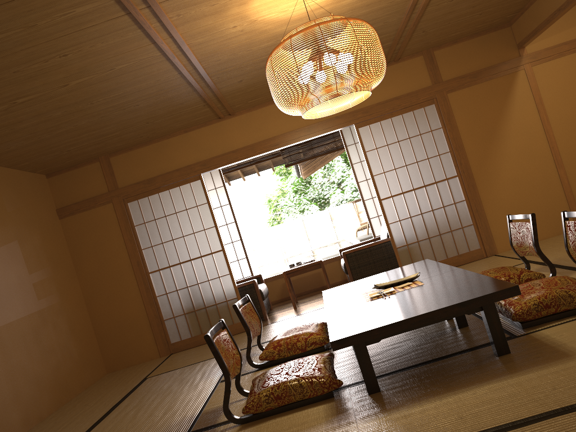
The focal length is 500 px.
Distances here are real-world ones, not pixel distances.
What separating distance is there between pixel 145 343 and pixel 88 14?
408 centimetres

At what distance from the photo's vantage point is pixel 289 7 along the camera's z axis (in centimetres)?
358

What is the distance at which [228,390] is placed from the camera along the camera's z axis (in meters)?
2.82

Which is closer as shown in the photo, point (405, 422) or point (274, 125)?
point (405, 422)

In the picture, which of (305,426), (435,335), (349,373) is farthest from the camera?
(435,335)

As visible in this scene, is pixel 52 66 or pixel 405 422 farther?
pixel 52 66

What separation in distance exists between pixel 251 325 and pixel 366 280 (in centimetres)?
106

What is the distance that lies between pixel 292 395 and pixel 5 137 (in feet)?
11.2

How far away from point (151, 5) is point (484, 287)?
2492mm

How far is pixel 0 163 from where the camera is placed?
503 centimetres

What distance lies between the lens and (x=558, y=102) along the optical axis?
5709 mm

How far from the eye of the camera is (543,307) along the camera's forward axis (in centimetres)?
289

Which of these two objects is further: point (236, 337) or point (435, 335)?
point (236, 337)

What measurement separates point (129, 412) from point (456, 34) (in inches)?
197

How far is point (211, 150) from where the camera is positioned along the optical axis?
5.91 m

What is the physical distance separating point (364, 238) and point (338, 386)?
592 cm

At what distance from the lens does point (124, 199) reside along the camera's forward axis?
5975 mm

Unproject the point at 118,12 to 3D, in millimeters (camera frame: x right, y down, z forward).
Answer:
(-1003, -1262, 2949)

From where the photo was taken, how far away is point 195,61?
13.0 ft

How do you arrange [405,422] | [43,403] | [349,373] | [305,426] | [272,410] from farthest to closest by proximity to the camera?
[43,403] → [349,373] → [272,410] → [305,426] → [405,422]

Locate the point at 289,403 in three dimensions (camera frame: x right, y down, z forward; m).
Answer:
(0.01, 1.00, 2.82)

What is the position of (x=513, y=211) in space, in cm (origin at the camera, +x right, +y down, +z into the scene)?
(259, -16, 574)

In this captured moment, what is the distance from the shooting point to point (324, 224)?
13604 millimetres
